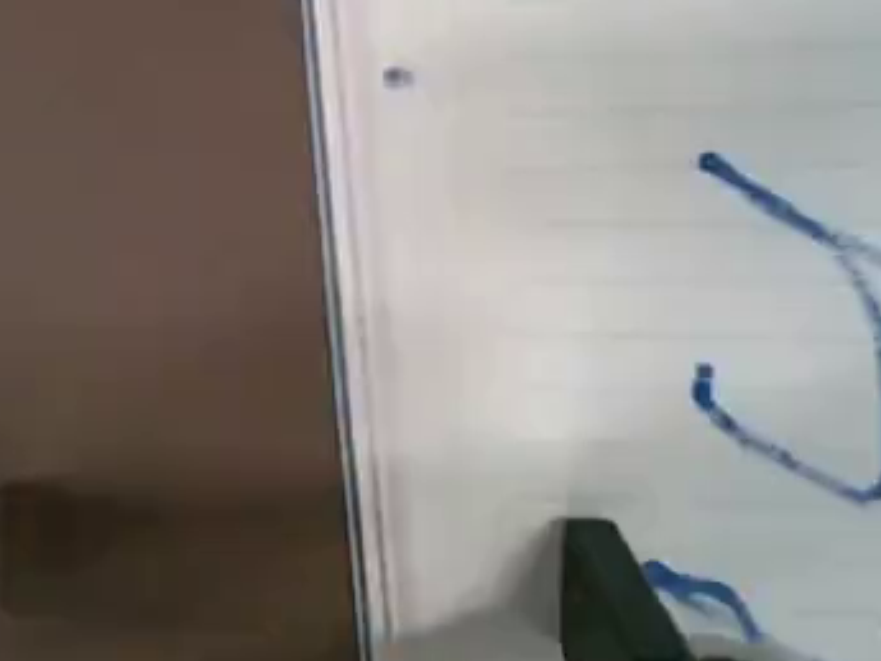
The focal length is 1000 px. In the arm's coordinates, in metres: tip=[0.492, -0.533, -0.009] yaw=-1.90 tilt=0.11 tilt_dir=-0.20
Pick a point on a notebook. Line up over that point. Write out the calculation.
Notebook: at (726, 59)
Where the gripper would land: (273, 529)
Error right in the image ≈ 0.065 m
Error up in the image ≈ 0.071 m
Image right, in the arm's axes = (cos(yaw), sin(yaw)) = (cos(-1.90), sin(-1.90)) = (-0.323, -0.946)
Image up, in the arm's axes = (-sin(yaw), cos(yaw)) = (0.946, -0.323)
Move = error right × image right + error up × image up = 0.065 × (-0.323, -0.946) + 0.071 × (0.946, -0.323) = (0.046, -0.084) m
New position = tip + move = (0.492, -0.533) + (0.046, -0.084) = (0.538, -0.617) m
Length of the move = √(0.046² + (-0.084)²) = 0.096 m
Lined up before moving (within 0.02 m)? 0.096 ≥ 0.02, so no
